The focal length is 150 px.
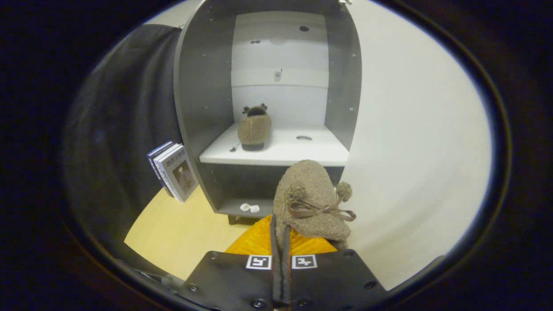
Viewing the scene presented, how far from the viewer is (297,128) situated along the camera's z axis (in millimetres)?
484

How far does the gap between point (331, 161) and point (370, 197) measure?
0.373 ft

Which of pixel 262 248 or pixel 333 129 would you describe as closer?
pixel 262 248

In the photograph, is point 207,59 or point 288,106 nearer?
point 207,59

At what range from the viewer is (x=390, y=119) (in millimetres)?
153

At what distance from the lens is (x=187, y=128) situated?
0.249 m

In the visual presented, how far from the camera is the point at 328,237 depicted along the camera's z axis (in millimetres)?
97

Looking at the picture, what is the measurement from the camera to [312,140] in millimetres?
380

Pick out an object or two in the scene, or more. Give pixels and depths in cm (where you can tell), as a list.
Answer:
- pale wood floor (184,234): 38.6 cm
- shoe cabinet (193,82): 23.5 cm
- open white door (416,140)

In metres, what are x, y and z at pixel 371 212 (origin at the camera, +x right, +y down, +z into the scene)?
(0.159, 0.108, 0.190)

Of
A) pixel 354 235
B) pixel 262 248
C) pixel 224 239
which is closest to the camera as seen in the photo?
pixel 262 248

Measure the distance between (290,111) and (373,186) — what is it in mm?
416

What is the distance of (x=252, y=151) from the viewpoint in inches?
12.48

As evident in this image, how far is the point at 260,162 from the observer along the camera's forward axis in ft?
0.938

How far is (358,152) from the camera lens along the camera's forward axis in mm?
249

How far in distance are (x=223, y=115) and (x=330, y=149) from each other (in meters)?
0.333

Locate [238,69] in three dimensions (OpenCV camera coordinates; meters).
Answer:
(-0.137, -0.349, 0.421)

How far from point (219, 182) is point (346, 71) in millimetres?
498
